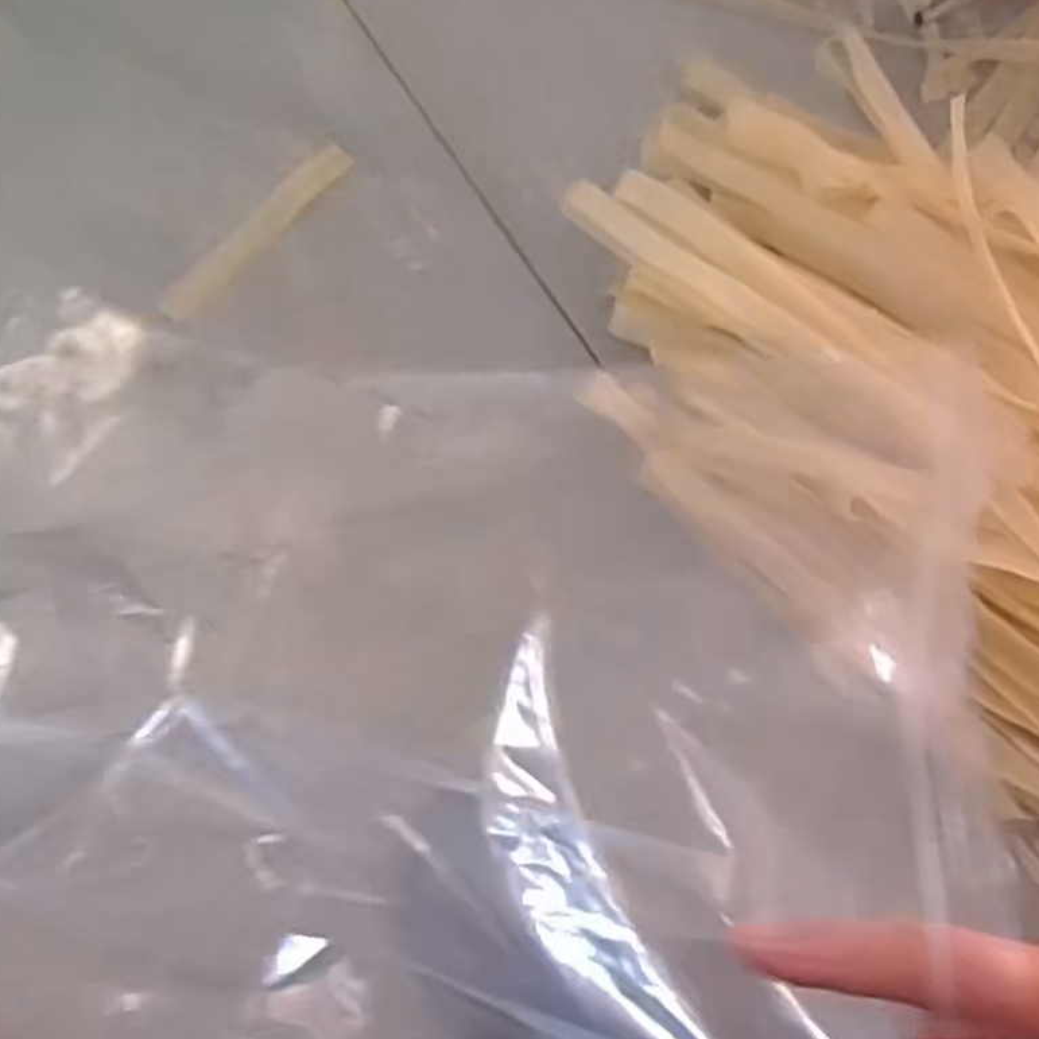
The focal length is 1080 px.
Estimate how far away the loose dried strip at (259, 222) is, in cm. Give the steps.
Edge pixels: (166, 319), (343, 150)
Actual size ≈ 13.4 cm
Apparent size = sqrt((343 - 166)^2 + (319 - 150)^2) = 245 px
Distance from the camera = focal length * actual size / apparent size = 1080 * 13.4 / 245 = 59.1 cm
